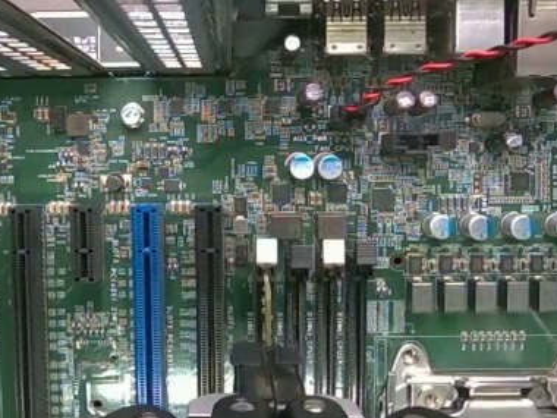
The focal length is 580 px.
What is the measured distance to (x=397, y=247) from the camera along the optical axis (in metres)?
0.20

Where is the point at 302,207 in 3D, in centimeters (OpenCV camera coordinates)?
(0.8, -0.1, 19.7)

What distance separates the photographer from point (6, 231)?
0.622ft

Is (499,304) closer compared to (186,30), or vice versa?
(186,30)

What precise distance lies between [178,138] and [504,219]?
0.11 meters

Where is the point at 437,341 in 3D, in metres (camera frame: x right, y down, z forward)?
(0.054, 0.045, 0.204)

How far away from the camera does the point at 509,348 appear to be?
0.676 feet

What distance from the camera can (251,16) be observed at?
0.17m

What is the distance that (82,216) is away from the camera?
0.606 ft

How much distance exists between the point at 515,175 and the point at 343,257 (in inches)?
2.67

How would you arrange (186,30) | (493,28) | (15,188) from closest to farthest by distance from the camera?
(186,30)
(493,28)
(15,188)

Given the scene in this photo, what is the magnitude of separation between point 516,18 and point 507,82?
0.02 m

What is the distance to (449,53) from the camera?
0.570ft

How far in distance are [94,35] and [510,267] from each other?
15.2 cm

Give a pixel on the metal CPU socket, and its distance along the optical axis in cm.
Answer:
[502, 389], 20.4 cm

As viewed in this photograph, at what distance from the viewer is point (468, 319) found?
8.05 inches

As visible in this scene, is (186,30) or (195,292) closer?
(186,30)

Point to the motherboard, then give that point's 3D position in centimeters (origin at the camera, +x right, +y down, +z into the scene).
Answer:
(197, 147), at (-2.7, -2.1, 19.2)

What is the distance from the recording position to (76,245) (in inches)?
7.28
